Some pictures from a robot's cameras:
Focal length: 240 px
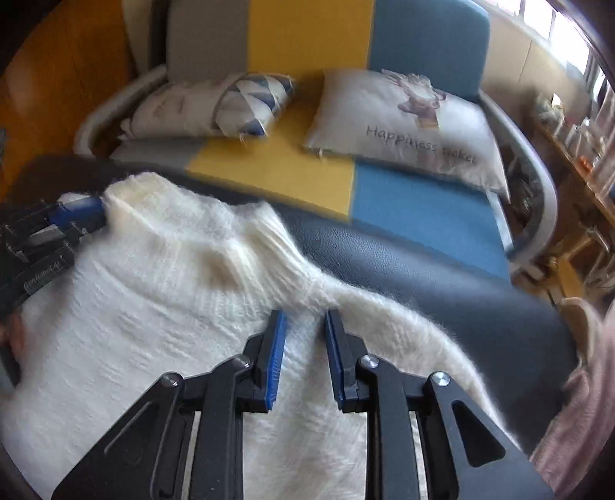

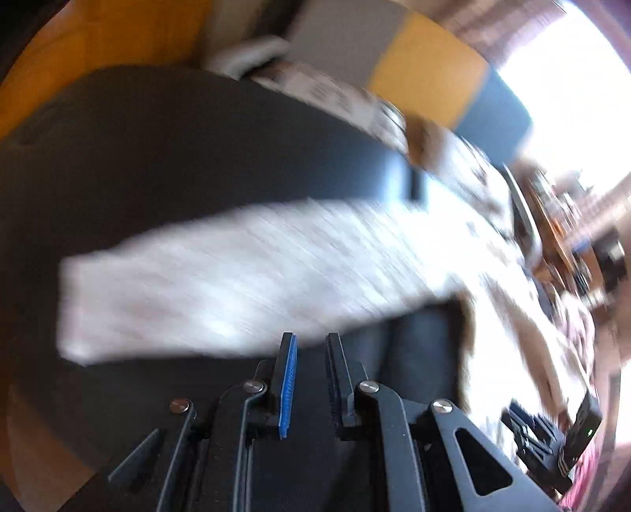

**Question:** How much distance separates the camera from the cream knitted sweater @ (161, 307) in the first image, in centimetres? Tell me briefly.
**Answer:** Close to 11.7 centimetres.

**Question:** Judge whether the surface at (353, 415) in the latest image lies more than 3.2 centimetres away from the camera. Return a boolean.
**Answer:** True

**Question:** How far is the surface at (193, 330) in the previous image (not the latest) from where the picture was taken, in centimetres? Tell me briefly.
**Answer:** Close to 11.3 centimetres.

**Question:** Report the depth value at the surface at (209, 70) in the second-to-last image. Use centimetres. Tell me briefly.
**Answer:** 59.6 centimetres from the camera.

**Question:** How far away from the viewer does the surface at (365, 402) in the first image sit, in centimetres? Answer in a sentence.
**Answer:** The camera is 6.5 centimetres from the surface at (365, 402) in the first image.

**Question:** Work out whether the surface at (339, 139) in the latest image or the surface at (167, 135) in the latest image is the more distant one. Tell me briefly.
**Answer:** The surface at (339, 139) in the latest image, I'd say.

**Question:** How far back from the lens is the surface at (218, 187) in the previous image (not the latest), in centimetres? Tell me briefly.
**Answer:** Roughly 18.0 centimetres.

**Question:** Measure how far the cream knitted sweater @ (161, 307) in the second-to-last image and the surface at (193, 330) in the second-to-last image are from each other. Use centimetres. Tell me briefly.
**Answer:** approx 2.6 centimetres

